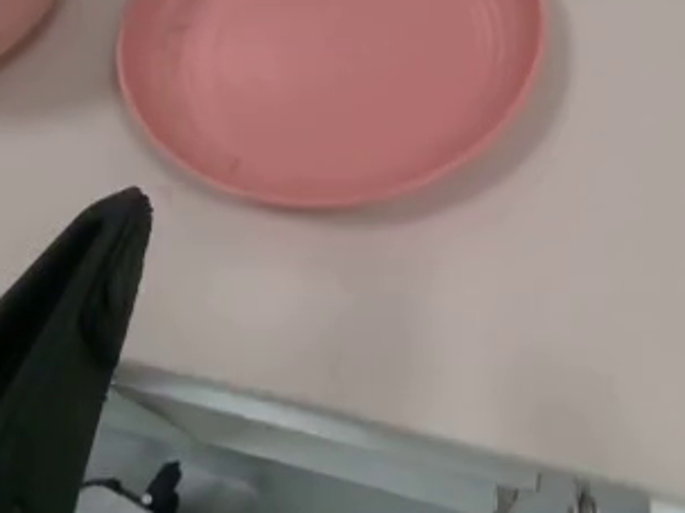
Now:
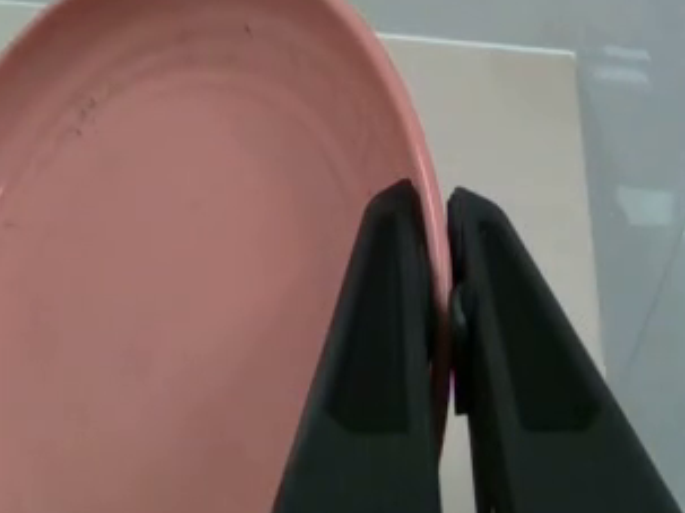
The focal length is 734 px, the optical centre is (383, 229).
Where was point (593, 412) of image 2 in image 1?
on the gripper
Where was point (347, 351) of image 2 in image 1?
on the gripper
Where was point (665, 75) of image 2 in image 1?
out of view
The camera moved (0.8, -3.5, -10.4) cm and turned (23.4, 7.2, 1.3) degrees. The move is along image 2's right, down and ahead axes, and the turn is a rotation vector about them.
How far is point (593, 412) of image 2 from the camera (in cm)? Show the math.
Match in image 1: it moves with the camera, so can't triangulate
Depth ~ 7.8 cm
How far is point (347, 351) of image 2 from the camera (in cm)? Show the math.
Match in image 1: it moves with the camera, so can't triangulate
Depth ~ 8.5 cm
